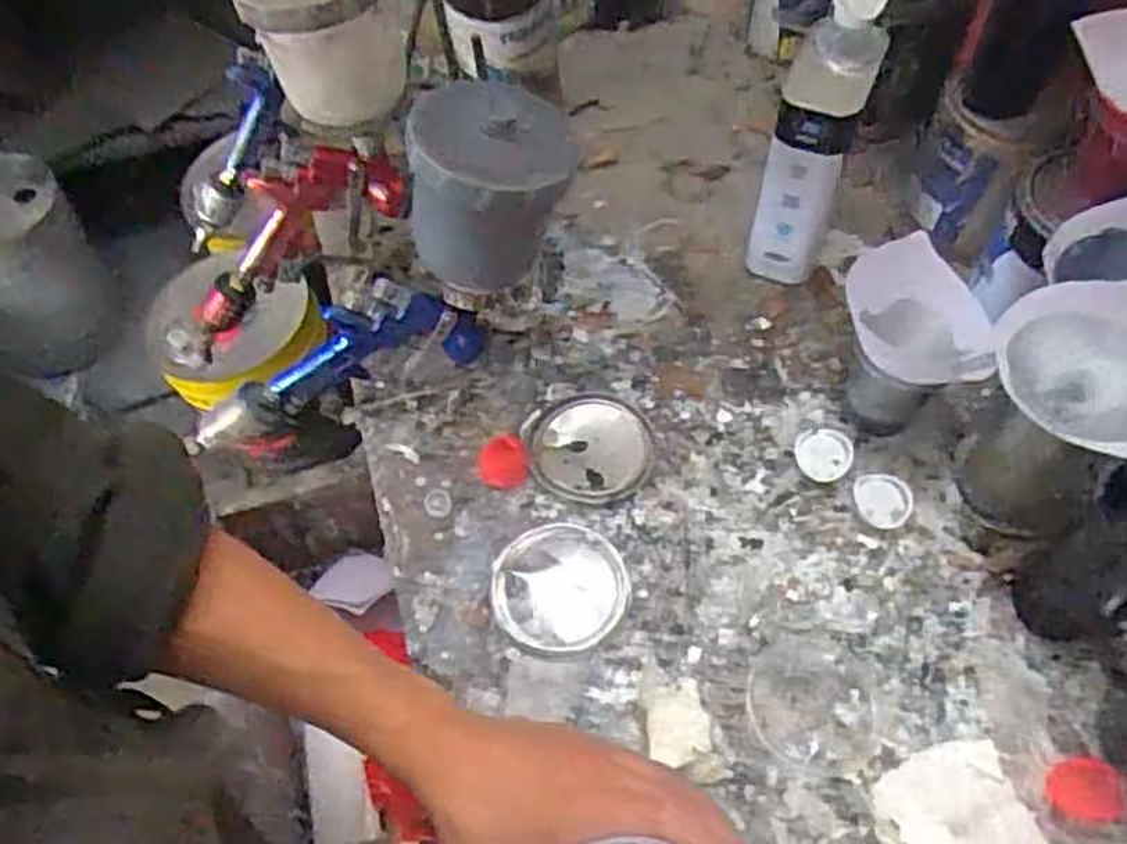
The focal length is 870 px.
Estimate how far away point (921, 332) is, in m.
0.608
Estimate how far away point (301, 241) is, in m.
0.750
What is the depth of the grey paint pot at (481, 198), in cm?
55.6
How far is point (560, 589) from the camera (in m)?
0.619
